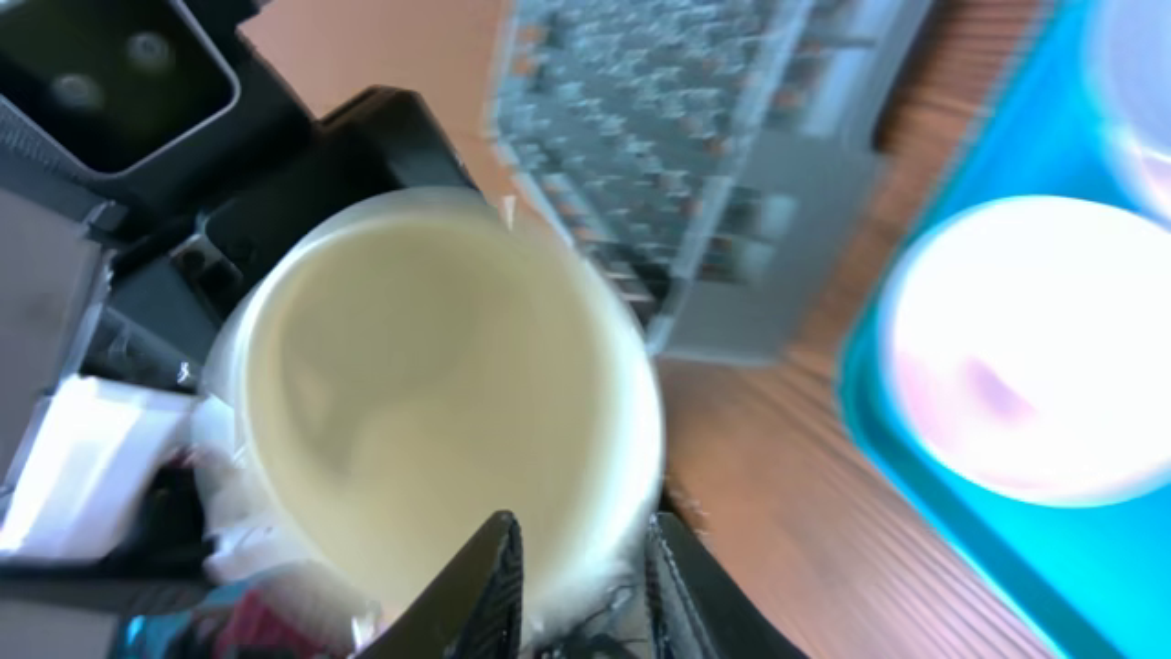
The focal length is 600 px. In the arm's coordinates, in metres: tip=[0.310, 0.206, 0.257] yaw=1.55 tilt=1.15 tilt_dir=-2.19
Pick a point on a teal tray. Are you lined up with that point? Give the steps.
Teal tray: pixel (1074, 564)
Going straight down, the gripper lands at: (1154, 470)
Gap right in the image ≈ -0.046 m
Gap up in the image ≈ -0.048 m
Image right, in the arm's axes = (cos(yaw), sin(yaw)) = (cos(1.55), sin(1.55)) = (0.021, 1.000)
Image up, in the arm's axes = (-sin(yaw), cos(yaw)) = (-1.000, 0.021)
Move = gap right × image right + gap up × image up = -0.046 × (0.021, 1.000) + (-0.048) × (-1.000, 0.021) = (0.047, -0.047) m
Goal = tip + move = (0.310, 0.206) + (0.047, -0.047) = (0.357, 0.159) m
Distance to move = √(0.047² + (-0.047)²) = 0.066 m
Lined up (within 0.02 m)? 0.066 ≥ 0.02, so no
